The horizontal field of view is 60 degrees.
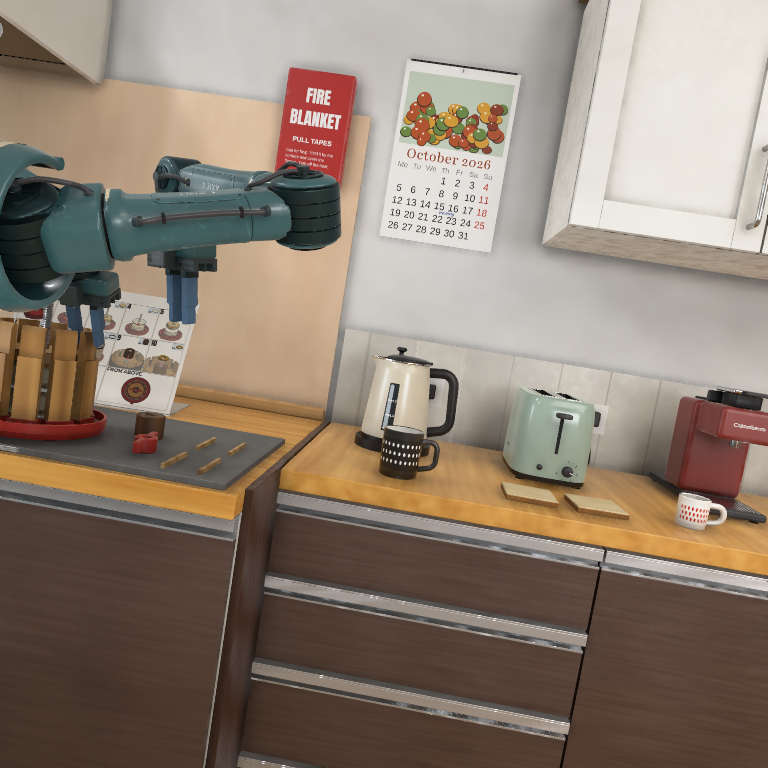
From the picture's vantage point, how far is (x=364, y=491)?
3.961 feet

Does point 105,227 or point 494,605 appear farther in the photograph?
point 494,605

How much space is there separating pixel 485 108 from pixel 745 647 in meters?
1.366

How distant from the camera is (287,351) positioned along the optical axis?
1.817 m

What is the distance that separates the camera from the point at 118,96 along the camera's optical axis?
1.793m

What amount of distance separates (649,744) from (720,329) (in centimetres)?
104.0

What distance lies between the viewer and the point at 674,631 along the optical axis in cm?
119.4

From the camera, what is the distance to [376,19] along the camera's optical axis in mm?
1740

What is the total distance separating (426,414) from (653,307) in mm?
698

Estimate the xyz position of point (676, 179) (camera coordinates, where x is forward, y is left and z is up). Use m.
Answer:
(1.398, -0.616, 0.431)

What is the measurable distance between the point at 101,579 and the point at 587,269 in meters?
1.356

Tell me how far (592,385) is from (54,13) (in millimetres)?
1600

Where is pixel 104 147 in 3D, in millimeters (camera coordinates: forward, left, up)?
(1807, 761, 644)

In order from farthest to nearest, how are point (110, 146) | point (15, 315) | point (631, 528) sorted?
point (110, 146) → point (15, 315) → point (631, 528)

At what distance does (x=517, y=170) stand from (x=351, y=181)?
43.9 centimetres

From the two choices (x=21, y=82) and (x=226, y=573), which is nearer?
(x=226, y=573)

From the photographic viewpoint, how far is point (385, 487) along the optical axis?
3.953ft

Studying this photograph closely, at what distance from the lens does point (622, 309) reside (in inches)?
69.13

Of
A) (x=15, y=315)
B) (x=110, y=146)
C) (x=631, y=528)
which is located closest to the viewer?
(x=631, y=528)

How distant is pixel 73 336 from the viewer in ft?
3.650

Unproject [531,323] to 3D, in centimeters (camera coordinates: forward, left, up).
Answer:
(177.6, -39.5, 16.2)

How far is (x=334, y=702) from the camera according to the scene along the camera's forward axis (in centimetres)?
125.1
